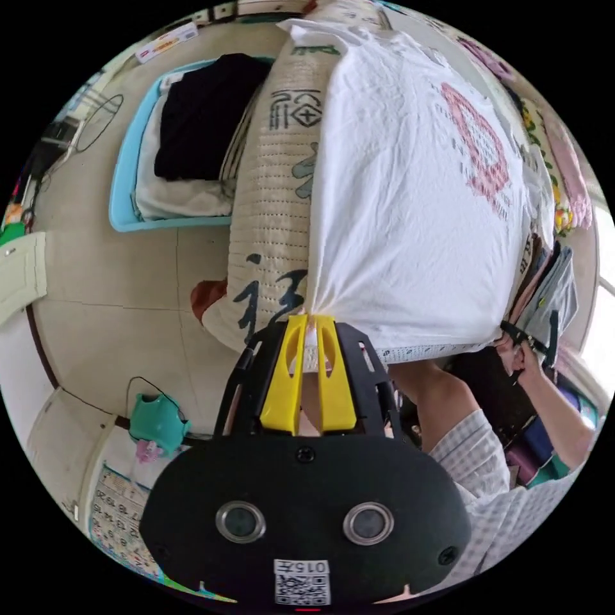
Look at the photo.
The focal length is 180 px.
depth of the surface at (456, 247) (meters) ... 0.152
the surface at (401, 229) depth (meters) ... 0.135
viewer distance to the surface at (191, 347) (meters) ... 0.577
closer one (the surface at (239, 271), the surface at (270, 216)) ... surface at (270, 216)
